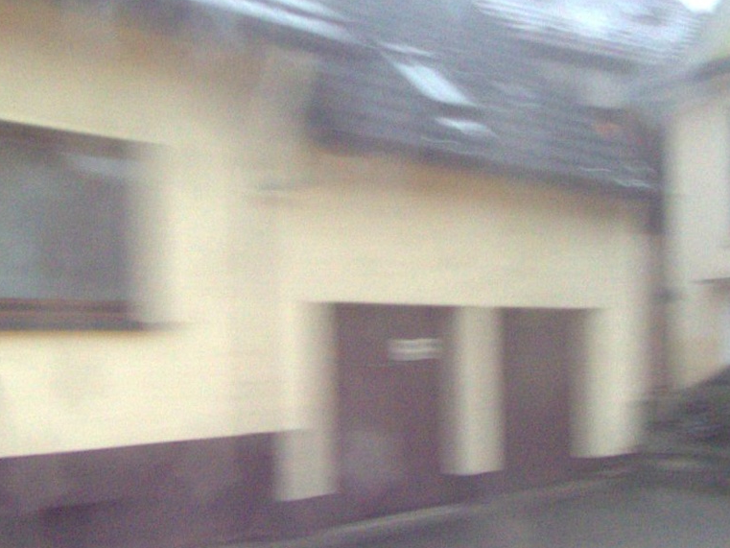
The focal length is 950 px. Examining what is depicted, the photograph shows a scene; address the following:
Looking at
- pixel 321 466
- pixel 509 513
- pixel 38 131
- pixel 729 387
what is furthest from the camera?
pixel 729 387

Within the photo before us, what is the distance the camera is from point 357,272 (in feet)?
28.6

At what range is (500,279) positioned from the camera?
10308 mm

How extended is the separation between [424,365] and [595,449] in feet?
10.7

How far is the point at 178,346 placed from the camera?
7186 millimetres

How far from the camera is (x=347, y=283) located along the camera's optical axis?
8609mm

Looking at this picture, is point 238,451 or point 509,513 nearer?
point 238,451

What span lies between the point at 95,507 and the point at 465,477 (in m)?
4.44

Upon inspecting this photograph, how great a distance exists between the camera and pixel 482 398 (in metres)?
9.96

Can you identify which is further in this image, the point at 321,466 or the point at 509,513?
the point at 509,513

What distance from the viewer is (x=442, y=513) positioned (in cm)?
911

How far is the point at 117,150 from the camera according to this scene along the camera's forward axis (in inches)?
277

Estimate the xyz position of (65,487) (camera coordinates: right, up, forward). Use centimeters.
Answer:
(-208, -141, 634)

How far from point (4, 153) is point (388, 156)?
12.2 feet

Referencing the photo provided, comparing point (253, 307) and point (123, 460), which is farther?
point (253, 307)

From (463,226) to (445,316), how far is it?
0.89m

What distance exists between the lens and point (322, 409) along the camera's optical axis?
324 inches

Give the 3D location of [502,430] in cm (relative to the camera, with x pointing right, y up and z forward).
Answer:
(146, -163, 1044)

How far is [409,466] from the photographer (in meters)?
9.31

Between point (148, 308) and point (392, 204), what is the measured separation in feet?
9.55

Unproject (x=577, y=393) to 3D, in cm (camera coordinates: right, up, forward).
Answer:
(252, -140, 1177)

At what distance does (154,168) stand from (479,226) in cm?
402

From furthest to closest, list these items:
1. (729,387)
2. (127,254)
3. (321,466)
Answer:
(729,387) → (321,466) → (127,254)
